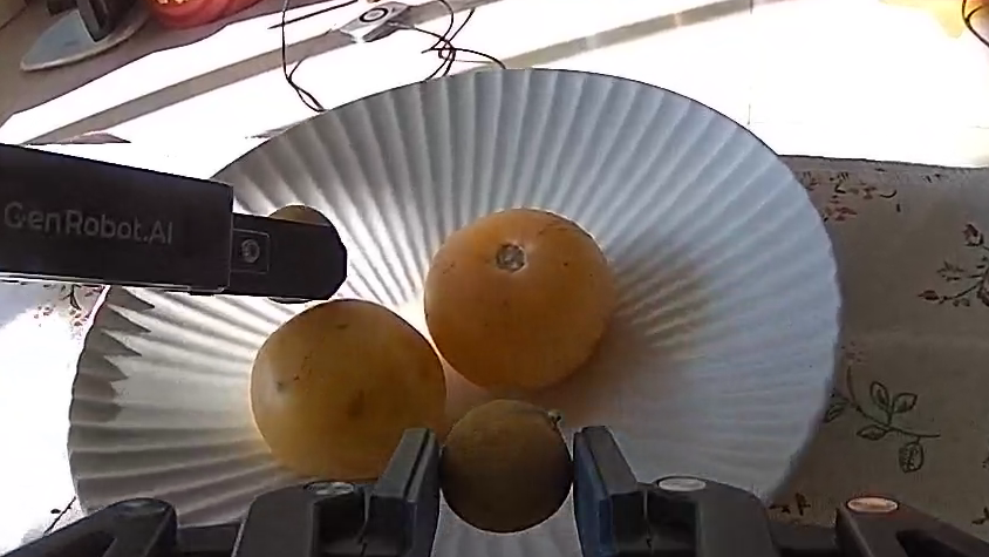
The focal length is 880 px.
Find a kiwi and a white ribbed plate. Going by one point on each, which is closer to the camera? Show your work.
Kiwi: at (507, 474), depth: about 13.2 cm
White ribbed plate: at (709, 373), depth: about 20.8 cm
Depths: 13.2 < 20.8
Answer: kiwi
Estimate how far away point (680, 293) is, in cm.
23.4
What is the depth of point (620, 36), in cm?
102.9
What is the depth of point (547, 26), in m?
1.082
